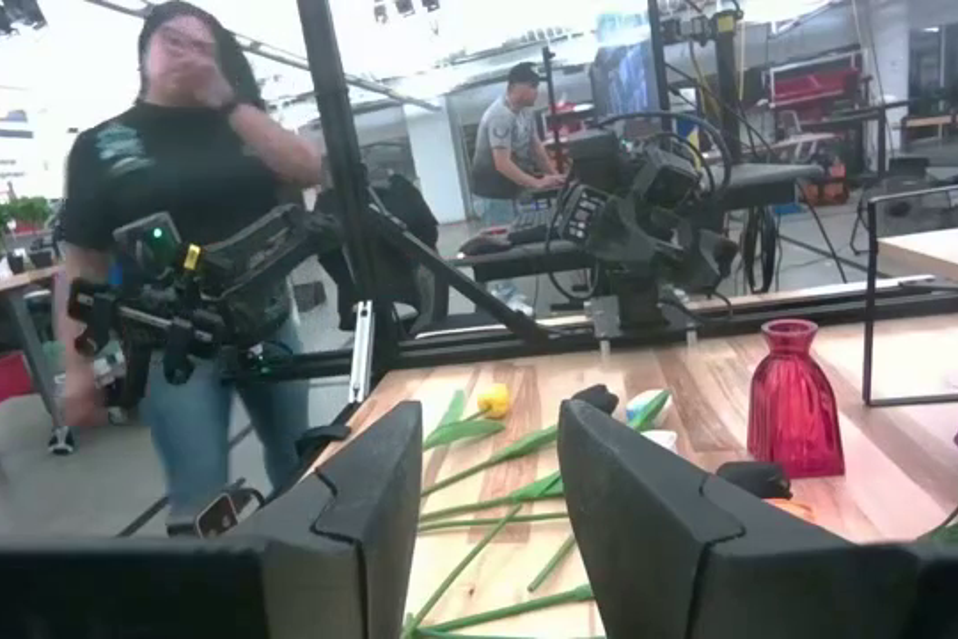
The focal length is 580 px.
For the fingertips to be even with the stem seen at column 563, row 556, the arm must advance 0.21 m.
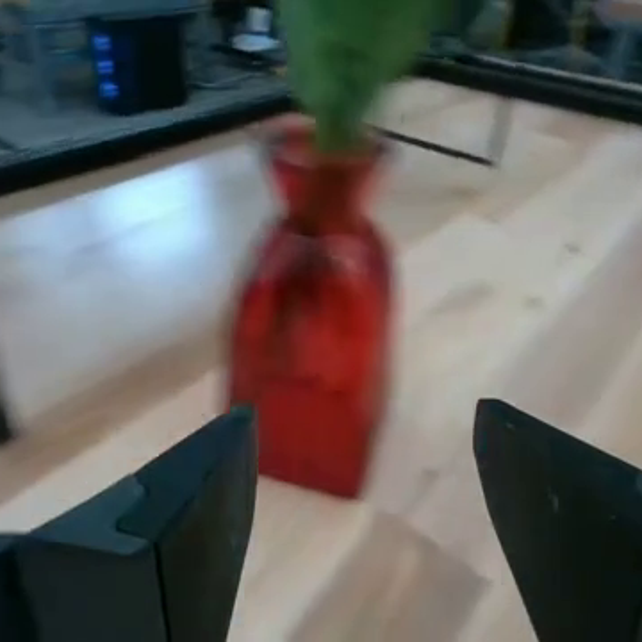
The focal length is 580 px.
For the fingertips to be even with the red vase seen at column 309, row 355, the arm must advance 0.06 m.
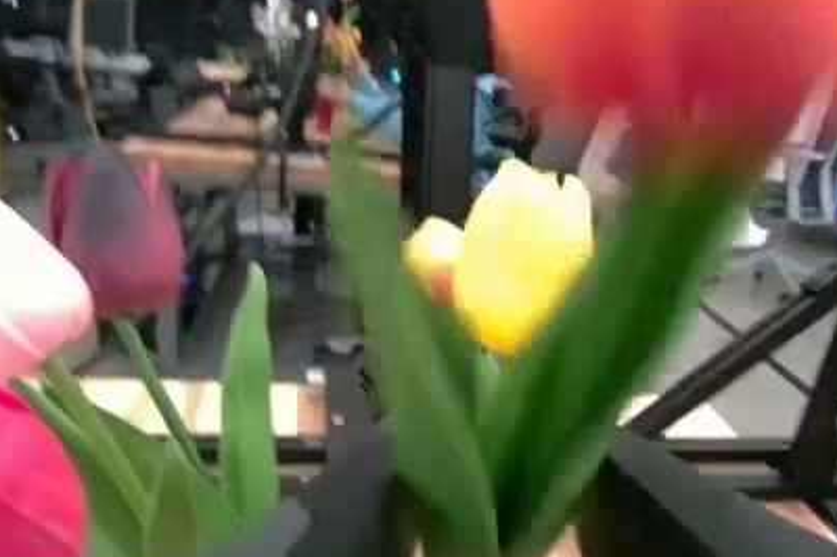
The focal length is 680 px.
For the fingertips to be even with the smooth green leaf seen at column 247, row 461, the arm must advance 0.07 m.
